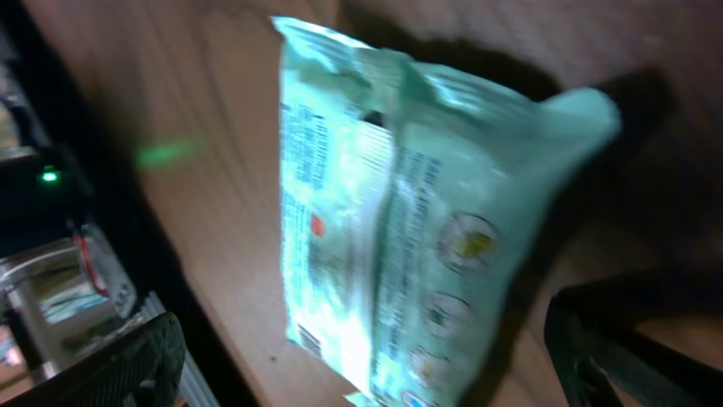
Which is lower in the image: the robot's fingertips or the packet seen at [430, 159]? the robot's fingertips
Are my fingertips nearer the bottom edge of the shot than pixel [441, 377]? no
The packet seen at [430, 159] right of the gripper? yes
